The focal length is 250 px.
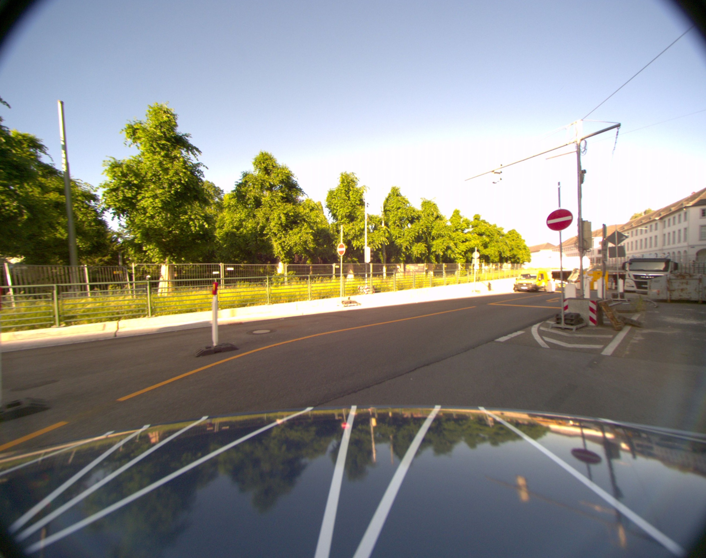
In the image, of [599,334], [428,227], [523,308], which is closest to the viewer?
[599,334]

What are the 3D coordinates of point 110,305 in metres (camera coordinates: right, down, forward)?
(-7.53, 0.74, 7.66)

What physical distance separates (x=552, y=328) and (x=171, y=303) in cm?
1409

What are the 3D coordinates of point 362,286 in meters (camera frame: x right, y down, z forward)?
(0.50, 0.31, 15.49)

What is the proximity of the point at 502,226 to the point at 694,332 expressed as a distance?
5028 cm

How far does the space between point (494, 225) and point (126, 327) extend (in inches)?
2018

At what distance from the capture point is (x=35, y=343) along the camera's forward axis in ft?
21.9

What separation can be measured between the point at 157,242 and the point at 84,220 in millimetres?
15391

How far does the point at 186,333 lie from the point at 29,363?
10.5 feet

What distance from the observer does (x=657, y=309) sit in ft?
39.0

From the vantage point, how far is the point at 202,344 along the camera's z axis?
674 centimetres

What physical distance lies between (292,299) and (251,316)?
7.75 feet

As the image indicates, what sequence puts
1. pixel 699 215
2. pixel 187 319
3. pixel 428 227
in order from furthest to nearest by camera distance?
pixel 699 215, pixel 428 227, pixel 187 319

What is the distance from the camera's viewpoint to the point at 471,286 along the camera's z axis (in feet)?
72.3

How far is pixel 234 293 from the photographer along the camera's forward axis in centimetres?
1147

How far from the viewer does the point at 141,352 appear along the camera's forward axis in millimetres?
6153

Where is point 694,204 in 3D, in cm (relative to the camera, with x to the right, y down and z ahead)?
(6107, -1380, 4448)

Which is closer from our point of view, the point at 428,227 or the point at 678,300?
the point at 678,300

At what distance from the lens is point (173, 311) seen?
9.50 meters

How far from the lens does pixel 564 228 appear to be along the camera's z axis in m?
6.62

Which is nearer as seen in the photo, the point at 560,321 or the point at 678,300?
the point at 560,321

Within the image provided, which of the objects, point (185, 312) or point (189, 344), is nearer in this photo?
point (189, 344)

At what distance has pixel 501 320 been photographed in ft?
30.4
